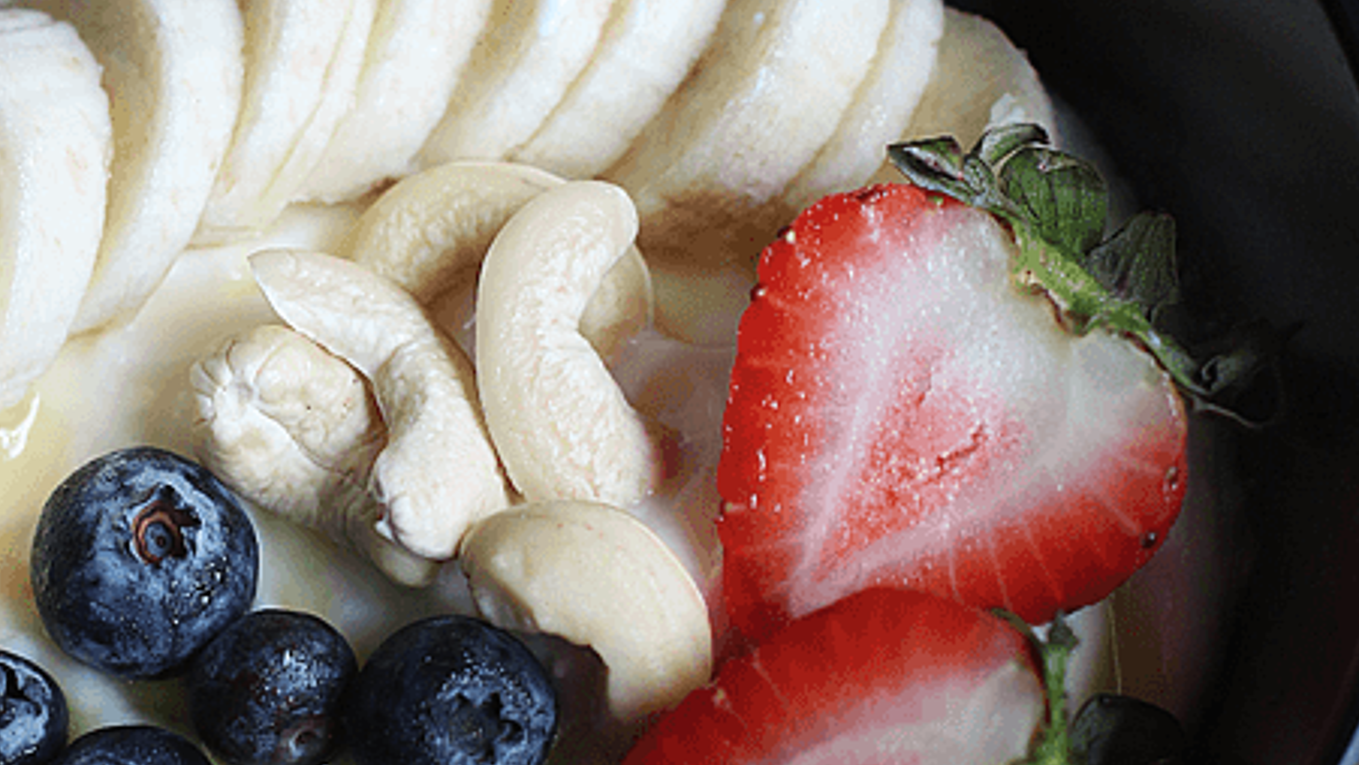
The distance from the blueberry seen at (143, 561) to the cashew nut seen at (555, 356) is 3 cm.
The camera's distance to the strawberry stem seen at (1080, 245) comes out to 25 cm.
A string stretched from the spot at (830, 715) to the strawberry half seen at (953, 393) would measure 3 cm.
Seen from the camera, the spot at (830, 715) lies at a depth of 24 cm.
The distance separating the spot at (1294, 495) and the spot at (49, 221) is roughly 9 cm.
